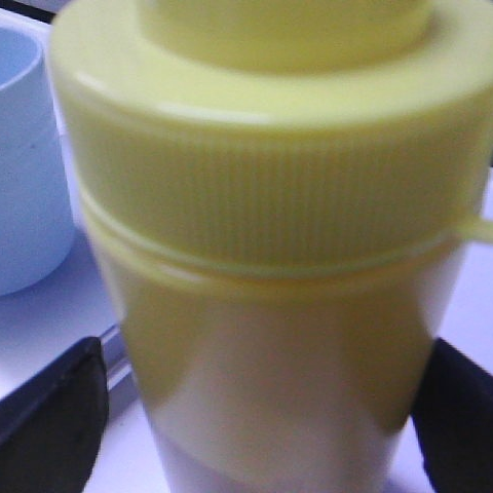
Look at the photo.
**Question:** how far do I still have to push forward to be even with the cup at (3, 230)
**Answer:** 6.5 centimetres.

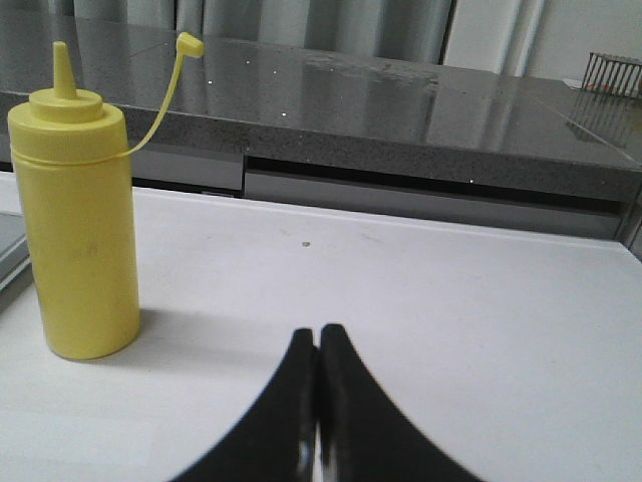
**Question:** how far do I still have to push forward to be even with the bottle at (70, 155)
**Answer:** 17.0 centimetres.

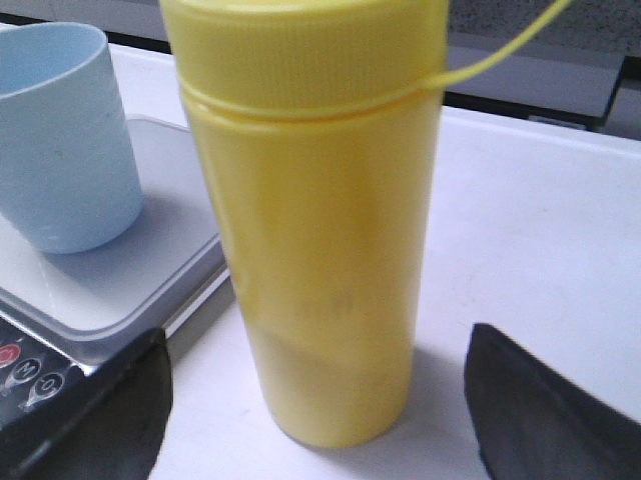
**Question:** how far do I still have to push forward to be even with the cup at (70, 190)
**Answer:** 9.5 centimetres.

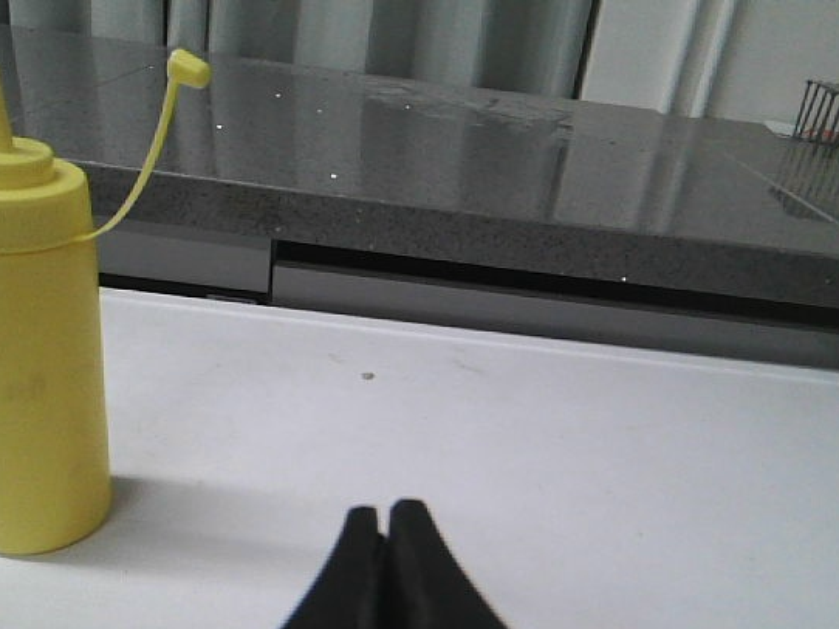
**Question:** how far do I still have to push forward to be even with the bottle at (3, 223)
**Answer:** 17.0 centimetres.

